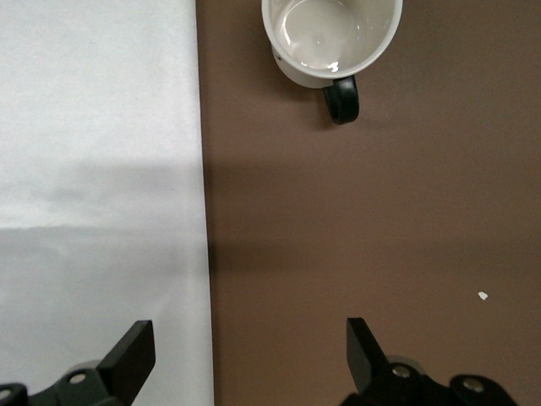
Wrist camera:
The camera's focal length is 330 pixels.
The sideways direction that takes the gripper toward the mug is right.
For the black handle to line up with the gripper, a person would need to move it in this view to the left.
